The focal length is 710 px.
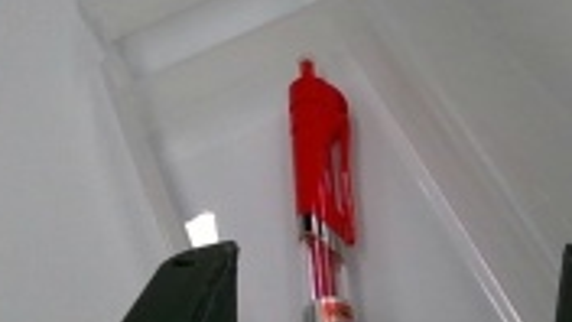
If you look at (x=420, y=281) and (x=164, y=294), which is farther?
(x=420, y=281)

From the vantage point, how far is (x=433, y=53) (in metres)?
0.186

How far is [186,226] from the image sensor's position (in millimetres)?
190

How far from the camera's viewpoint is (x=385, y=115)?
0.200 m

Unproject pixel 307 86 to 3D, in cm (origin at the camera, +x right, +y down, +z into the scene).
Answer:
(0.6, -2.0, 19.6)

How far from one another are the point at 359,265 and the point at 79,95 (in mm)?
107

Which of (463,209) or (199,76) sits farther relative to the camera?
(199,76)

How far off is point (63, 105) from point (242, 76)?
5.7 cm

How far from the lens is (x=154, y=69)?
227mm

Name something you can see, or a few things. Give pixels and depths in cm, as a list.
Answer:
- pen (329,307): 16.0 cm

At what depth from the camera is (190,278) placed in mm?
90

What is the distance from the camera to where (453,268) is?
6.67 inches

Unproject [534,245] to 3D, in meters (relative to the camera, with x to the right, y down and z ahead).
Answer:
(0.061, 0.021, 0.169)

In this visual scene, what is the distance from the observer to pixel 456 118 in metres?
0.188

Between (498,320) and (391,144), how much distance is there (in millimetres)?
57

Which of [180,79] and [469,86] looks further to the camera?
[180,79]

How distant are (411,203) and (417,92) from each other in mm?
36

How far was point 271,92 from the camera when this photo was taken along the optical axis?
0.695 ft
